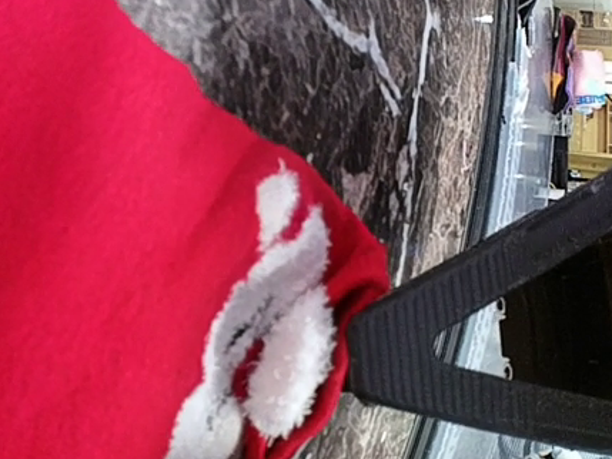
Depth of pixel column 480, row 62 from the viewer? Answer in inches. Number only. 9.4
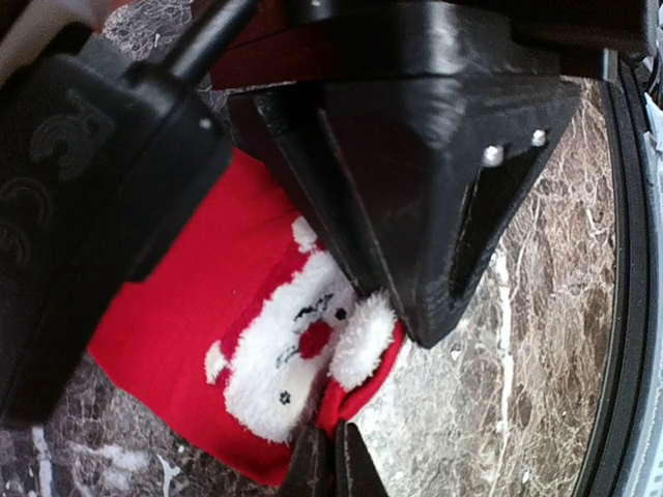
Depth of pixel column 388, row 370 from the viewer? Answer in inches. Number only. 3.9
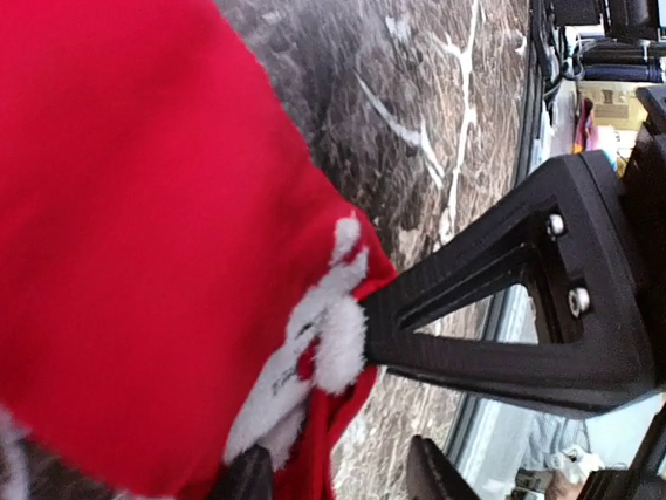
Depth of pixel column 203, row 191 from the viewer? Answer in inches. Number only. 2.6
